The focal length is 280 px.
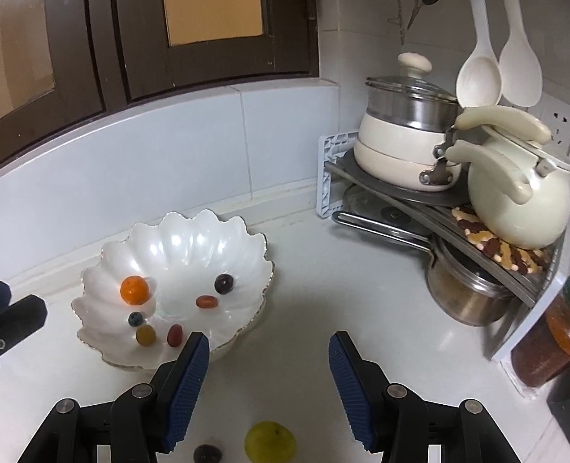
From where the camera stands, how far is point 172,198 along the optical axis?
441 millimetres

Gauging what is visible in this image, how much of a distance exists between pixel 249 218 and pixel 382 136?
0.283m

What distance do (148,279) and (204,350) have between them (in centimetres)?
35.6

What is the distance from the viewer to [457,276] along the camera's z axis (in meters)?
0.295

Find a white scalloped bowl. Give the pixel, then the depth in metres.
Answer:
(176, 233), 0.437 metres

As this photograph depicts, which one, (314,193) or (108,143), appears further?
(314,193)

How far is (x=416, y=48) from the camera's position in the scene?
0.331 metres

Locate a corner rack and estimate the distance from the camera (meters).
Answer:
[422, 206], 0.338 meters

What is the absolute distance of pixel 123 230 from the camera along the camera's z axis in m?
0.425

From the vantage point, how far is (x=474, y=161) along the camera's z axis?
9.54 inches

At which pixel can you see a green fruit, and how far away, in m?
[269, 443], 0.188 m

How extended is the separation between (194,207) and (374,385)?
449 mm

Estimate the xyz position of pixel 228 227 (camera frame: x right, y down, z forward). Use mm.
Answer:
(-88, -6, 427)

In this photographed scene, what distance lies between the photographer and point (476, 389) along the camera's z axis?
0.803ft

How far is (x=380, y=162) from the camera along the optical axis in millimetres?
362

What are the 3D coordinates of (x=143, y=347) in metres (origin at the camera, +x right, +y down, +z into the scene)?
(-0.181, 0.145, 0.298)

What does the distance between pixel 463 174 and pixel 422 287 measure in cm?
19.1

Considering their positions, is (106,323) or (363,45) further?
(363,45)

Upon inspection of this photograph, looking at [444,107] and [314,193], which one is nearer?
[444,107]

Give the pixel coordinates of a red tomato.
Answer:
[206,301]

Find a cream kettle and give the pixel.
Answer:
[515, 206]

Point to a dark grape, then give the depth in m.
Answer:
(224,283), 0.370 m

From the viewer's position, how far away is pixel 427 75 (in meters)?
0.340
